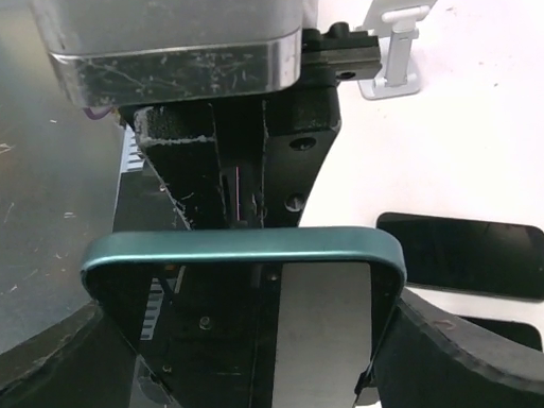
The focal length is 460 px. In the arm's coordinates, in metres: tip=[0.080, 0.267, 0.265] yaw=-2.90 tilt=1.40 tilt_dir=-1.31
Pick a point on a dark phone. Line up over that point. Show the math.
Dark phone: at (469, 256)
Spot straight below the gripper: (287, 403)
Error right in the picture: about 0.167 m
Error up in the picture: about 0.121 m
Picture right, in the arm's axes = (cos(yaw), sin(yaw)) = (cos(-2.90), sin(-2.90)) = (-0.971, -0.239)
Picture up, in the arm's axes = (-sin(yaw), cos(yaw)) = (0.239, -0.971)
Move = error right * picture right + error up * picture up = 0.167 * (-0.971, -0.239) + 0.121 * (0.239, -0.971) = (-0.133, -0.157) m
Goal = tip + move = (0.080, 0.267) + (-0.133, -0.157) = (-0.053, 0.110) m
Length of the move = sqrt((-0.133)^2 + (-0.157)^2) = 0.206 m
Lined up to begin with (within 0.02 m)? 0.206 >= 0.02, so no
